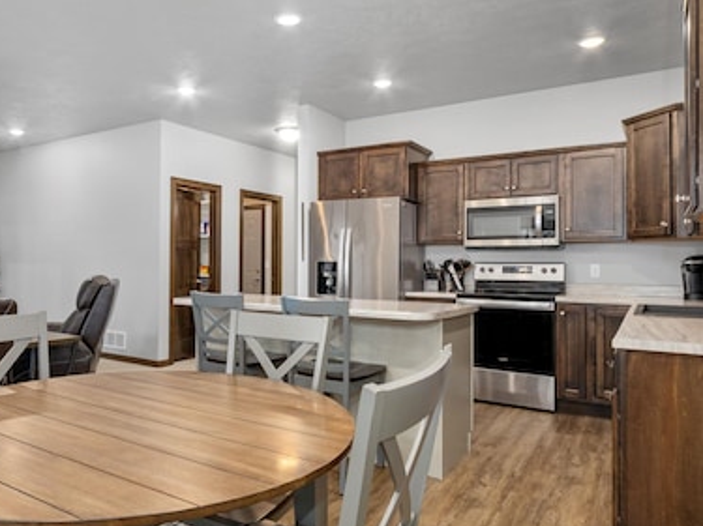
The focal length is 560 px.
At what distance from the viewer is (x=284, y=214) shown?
7976 mm

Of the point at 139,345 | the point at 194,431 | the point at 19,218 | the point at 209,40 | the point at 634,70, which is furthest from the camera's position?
the point at 19,218

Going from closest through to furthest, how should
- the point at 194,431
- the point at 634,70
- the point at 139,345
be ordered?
the point at 194,431
the point at 634,70
the point at 139,345

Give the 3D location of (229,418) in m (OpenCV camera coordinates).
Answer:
(-0.32, 0.40, 1.42)

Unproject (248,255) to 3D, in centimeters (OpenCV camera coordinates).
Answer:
(-144, -11, 755)

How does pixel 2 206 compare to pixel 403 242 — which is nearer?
pixel 403 242

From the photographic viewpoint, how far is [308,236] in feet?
18.2

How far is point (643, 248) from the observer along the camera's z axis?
500 cm

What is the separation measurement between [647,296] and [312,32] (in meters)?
3.37

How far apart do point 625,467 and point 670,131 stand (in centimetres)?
288

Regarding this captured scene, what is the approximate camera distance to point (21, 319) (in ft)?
6.39

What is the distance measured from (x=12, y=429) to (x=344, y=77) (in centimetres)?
405

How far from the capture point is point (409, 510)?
1166 mm

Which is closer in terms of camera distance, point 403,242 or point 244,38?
point 244,38

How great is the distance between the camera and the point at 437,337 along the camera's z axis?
3135 mm

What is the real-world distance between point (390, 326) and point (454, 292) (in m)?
2.26

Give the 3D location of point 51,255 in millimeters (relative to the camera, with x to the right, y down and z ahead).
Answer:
(-3847, -94, 6706)

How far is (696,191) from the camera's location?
222cm

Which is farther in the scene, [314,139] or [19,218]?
[19,218]

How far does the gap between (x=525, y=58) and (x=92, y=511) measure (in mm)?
4469

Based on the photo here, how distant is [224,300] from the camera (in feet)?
9.65

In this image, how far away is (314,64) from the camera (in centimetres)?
437

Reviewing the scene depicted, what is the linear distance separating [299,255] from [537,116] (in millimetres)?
2547
